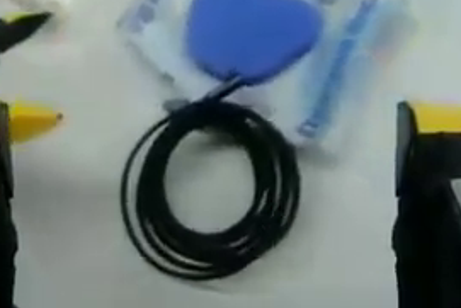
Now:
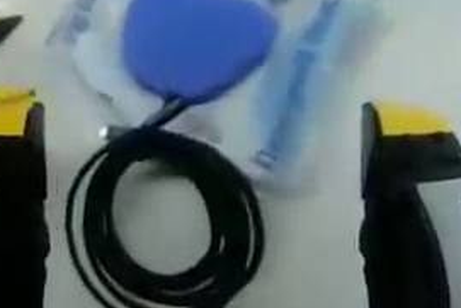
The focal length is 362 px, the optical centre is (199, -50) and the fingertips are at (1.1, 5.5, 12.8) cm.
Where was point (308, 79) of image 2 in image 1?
[347, 60]
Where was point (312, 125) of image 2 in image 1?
[349, 100]
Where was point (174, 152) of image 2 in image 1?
[231, 121]
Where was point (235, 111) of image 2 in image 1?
[285, 90]
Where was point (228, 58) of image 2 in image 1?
[280, 47]
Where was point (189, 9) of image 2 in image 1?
[247, 5]
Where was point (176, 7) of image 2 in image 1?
[235, 3]
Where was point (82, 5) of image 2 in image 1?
out of view
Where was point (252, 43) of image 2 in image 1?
[301, 35]
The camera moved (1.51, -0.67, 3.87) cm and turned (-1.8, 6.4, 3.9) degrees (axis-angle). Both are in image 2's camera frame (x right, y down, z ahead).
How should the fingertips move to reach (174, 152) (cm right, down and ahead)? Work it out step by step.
Same point in image 1: (231, 121)
Lens distortion: too large to triangulate
Depth ~ 15.4 cm
Right of the camera ~ -1.2 cm
Down from the camera ~ 9.7 cm
Offset = (right, down, depth) - fingertips = (-1.2, 9.7, 15.4) - (1.1, 5.5, 12.8) = (-2.3, 4.2, 2.6) cm
Between the fingers? no
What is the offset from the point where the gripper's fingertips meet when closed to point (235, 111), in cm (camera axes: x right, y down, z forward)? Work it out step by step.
Same point in image 1: (285, 90)
Lens distortion: large, but it has little effect on this depth
With the camera's turn undone = (285, 90) rotated by (1.8, -6.4, -3.9) degrees = (251, 70)
Disparity in y = 70 - 111 = -41 px
Pixels from centre = 70 - (-50) = 120 px
Depth = (focal length * move down - pixels from centre * move ahead) / disparity = (362 * (-0.67) - 120 * 3.87) / (-41) = (-242.54 - 464.4) / (-41) = -706.94 / (-41) = 17.2 cm
Right of the camera ~ 1.8 cm
Down from the camera ~ 8.2 cm
Offset = (right, down, depth) - fingertips = (1.8, 8.2, 17.2) - (1.1, 5.5, 12.8) = (0.7, 2.7, 4.4) cm
Between the fingers? no
